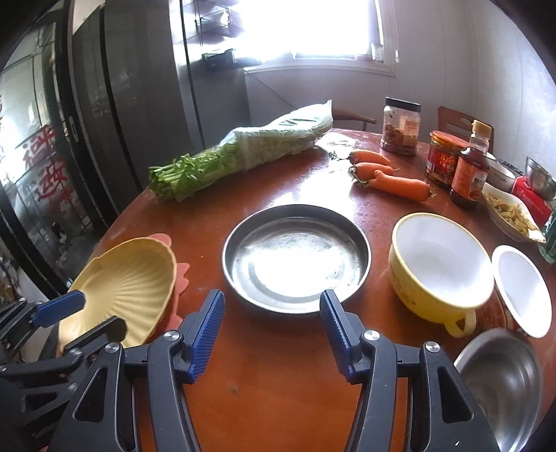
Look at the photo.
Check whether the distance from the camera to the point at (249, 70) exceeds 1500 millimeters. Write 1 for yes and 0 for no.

0

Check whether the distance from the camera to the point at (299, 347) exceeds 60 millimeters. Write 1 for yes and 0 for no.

1

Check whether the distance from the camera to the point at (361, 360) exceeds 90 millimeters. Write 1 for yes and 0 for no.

0

